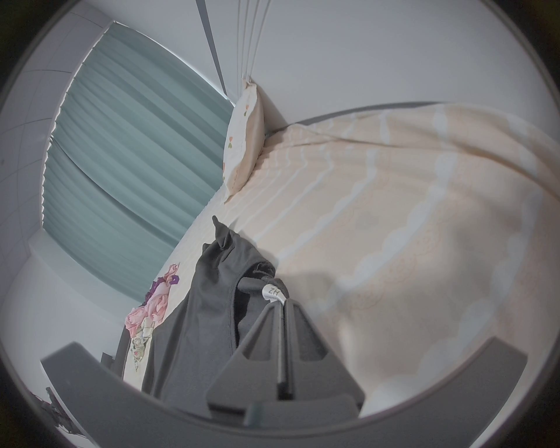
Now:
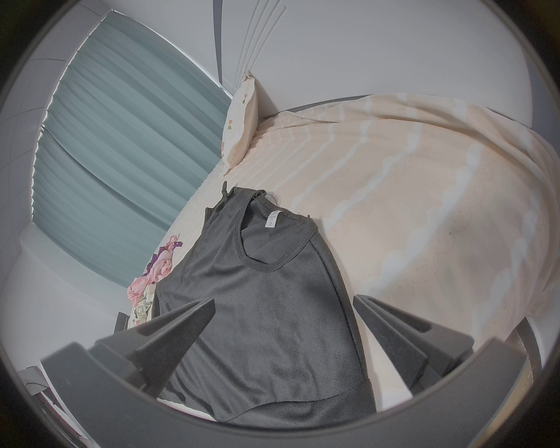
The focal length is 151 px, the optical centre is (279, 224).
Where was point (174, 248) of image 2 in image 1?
[171, 283]
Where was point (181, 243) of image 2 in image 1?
[178, 279]
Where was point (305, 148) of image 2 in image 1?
[326, 184]
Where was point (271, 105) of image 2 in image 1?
[279, 116]
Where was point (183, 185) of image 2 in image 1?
[189, 201]
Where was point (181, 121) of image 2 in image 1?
[186, 135]
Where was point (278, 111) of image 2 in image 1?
[287, 124]
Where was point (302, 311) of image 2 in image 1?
out of view
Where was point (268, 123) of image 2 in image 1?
[276, 138]
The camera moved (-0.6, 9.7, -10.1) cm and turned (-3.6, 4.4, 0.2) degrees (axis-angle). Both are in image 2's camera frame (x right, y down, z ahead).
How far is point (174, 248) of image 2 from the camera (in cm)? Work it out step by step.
Match in image 1: (171, 283)
Lens distortion: too large to triangulate
Depth by eye ≈ 63.2 cm
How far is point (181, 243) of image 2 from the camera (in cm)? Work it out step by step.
Match in image 1: (178, 279)
Lens distortion: too large to triangulate
Depth by eye ≈ 57.4 cm
